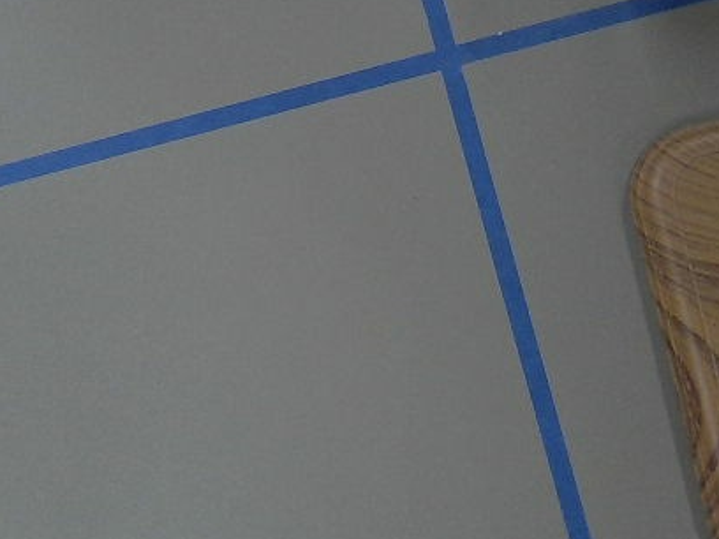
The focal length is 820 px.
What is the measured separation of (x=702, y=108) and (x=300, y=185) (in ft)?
0.65

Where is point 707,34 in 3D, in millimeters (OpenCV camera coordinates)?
(167, -114, 406)

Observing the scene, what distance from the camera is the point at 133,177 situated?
387 millimetres

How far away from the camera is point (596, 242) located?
0.41 metres

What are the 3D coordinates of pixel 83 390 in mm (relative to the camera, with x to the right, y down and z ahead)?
(-133, 58, 388)

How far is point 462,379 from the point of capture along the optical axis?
1.321 ft

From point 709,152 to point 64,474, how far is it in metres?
0.34

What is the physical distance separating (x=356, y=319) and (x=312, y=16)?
149 mm

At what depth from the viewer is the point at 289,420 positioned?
397mm

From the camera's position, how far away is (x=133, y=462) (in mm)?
391

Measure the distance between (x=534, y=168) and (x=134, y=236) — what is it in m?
0.20

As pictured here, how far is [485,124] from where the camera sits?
399 mm

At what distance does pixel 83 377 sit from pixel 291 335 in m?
0.10

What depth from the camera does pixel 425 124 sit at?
15.63 inches

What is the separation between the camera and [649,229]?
396 millimetres

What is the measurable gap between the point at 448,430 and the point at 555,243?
0.339 feet

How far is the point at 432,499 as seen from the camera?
403 mm

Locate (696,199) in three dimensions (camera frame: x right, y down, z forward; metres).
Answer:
(0.155, -0.033, 0.393)
